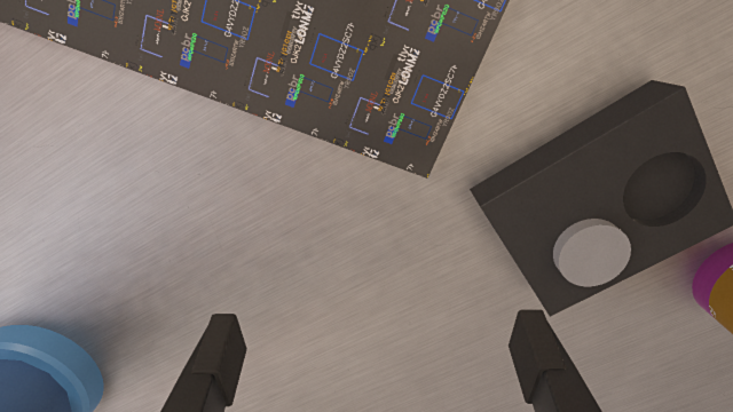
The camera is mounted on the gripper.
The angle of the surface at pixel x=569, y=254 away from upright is 90 degrees.
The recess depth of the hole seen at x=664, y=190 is 0.8 centimetres.
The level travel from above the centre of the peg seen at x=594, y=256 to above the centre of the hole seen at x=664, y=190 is 4.7 centimetres.
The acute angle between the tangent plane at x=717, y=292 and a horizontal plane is 90 degrees.
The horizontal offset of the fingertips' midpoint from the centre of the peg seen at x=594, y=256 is 11.8 centimetres.
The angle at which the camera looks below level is 67 degrees.
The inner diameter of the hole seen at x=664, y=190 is 4.1 centimetres.
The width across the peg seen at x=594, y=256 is 3.7 centimetres.
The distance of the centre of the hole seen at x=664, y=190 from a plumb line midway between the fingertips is 14.9 centimetres.
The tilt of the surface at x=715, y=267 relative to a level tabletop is 90 degrees.
